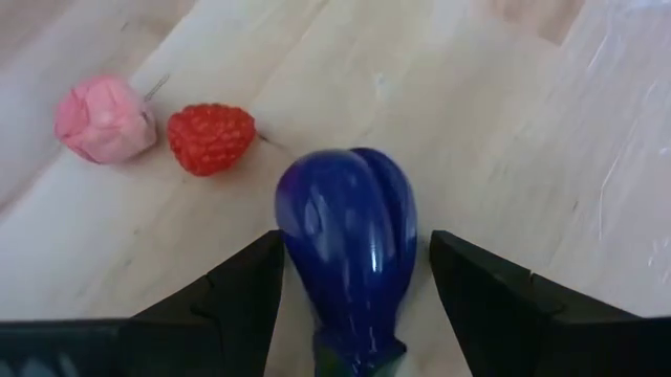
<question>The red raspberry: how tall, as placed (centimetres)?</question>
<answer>I'd say 1.9 centimetres.</answer>
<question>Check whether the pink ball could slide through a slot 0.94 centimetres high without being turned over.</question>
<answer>Nope</answer>
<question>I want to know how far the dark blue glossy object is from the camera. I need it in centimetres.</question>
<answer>It's 8.3 centimetres away.</answer>
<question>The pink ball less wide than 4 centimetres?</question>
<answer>Yep</answer>
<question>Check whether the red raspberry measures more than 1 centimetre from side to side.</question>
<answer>Yep</answer>
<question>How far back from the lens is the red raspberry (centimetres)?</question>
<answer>The red raspberry sits about 10.4 centimetres away.</answer>
